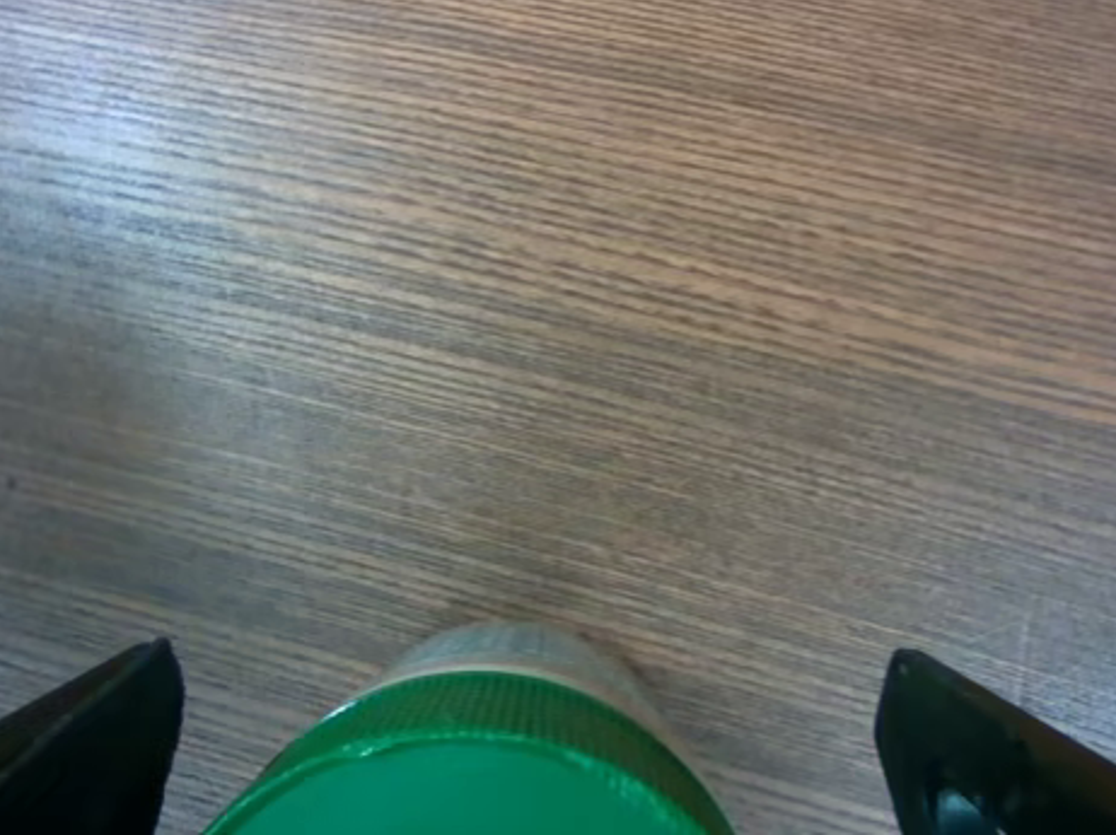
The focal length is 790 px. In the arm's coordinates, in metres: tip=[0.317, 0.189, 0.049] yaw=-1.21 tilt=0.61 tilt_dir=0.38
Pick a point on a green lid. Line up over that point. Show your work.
Green lid: at (469, 751)
Spot straight below the gripper: (527, 686)
Gap right in the picture ≈ -0.005 m
Gap up in the picture ≈ -0.001 m
Picture right, in the arm's axes = (cos(yaw), sin(yaw)) = (cos(-1.21), sin(-1.21)) = (0.353, -0.936)
Picture up, in the arm's axes = (-sin(yaw), cos(yaw)) = (0.936, 0.353)
Move = gap right × picture right + gap up × picture up = -0.005 × (0.353, -0.936) + (-0.001) × (0.936, 0.353) = (-0.003, 0.004) m
Goal = tip + move = (0.317, 0.189) + (-0.003, 0.004) = (0.314, 0.193) m
Length of the move = √((-0.003)² + 0.004²) = 0.005 m
Lined up before the move (within 0.02 m)? 0.005 < 0.02, so yes
